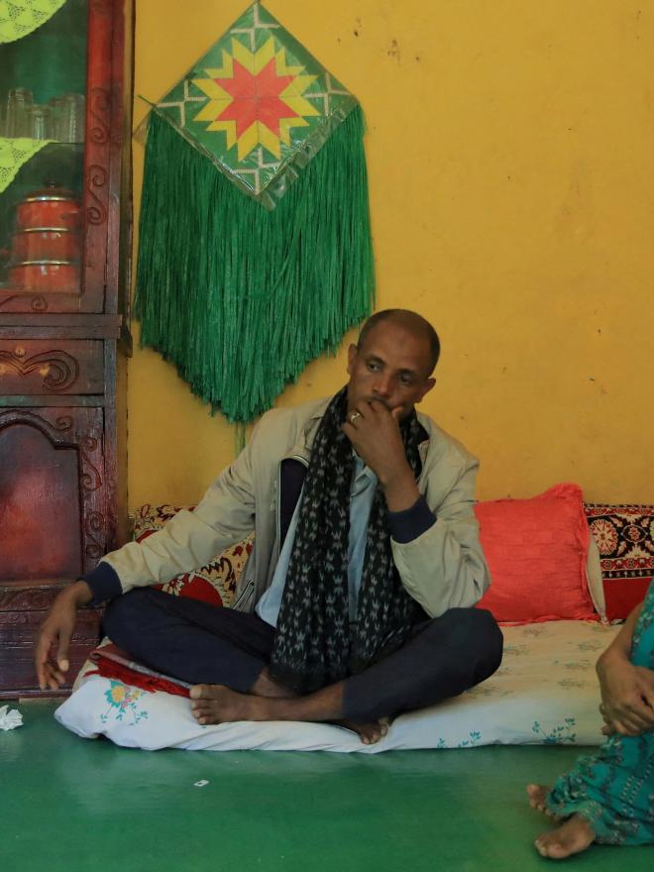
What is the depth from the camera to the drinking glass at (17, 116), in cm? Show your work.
Edges: (21, 88), (16, 137)
Actual size across the view ≈ 13.4 cm
Apparent size = √((21 - 16)² + (137 - 88)²) = 49 px
Focal length ≈ 1110 px
Distance = focal length · actual size / apparent size = 1110 · 13.4 / 49 = 303.6 cm
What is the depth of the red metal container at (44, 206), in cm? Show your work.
Edges: (16, 208), (80, 208)
Actual size across the view ≈ 17.2 cm
Apparent size = 80 - 16 = 64 px
Distance = focal length · actual size / apparent size = 1110 · 17.2 / 64 = 298.3 cm
